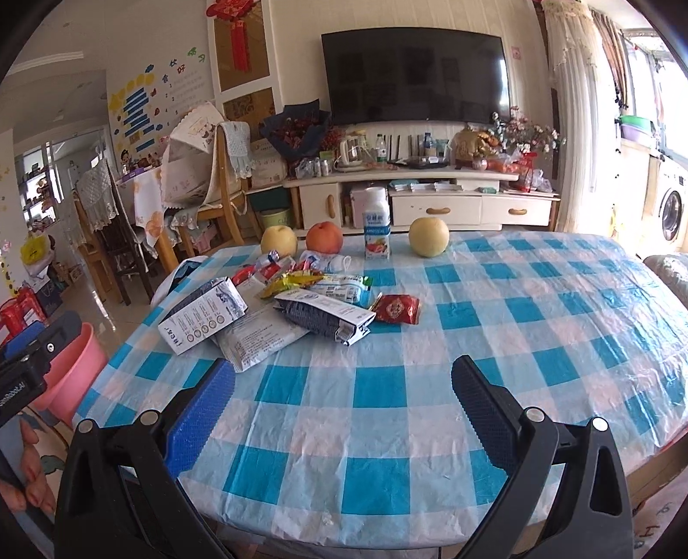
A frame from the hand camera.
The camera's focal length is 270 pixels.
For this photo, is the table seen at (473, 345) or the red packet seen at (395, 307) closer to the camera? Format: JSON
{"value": "table"}

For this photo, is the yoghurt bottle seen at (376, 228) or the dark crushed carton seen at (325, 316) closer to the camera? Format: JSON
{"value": "dark crushed carton"}

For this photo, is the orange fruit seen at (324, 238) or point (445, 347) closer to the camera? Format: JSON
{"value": "point (445, 347)"}

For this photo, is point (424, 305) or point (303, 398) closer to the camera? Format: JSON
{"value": "point (303, 398)"}

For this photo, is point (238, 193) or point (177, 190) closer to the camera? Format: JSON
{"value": "point (177, 190)"}

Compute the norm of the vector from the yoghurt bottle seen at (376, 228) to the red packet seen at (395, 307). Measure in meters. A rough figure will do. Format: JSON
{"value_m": 0.19}

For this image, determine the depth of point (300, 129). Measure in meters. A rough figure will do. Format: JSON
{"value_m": 1.47}

